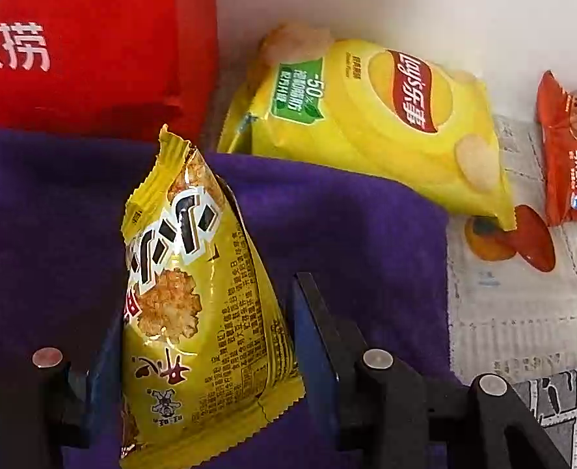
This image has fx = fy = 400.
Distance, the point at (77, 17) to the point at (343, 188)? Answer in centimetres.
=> about 14.7 centimeters
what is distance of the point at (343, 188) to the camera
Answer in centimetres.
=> about 19.8 centimeters
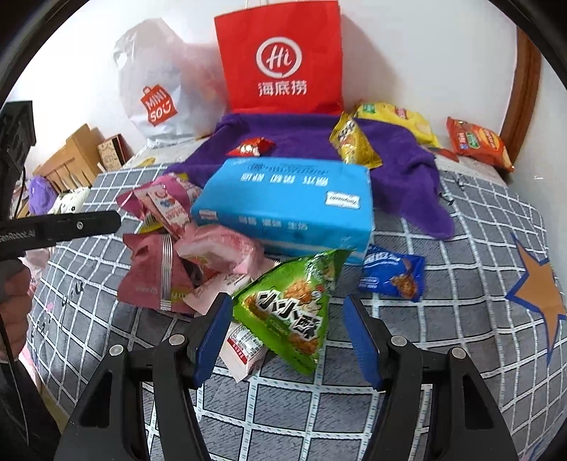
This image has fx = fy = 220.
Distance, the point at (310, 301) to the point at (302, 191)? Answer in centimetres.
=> about 9.3 centimeters
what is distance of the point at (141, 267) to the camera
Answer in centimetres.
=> about 15.1 centimeters
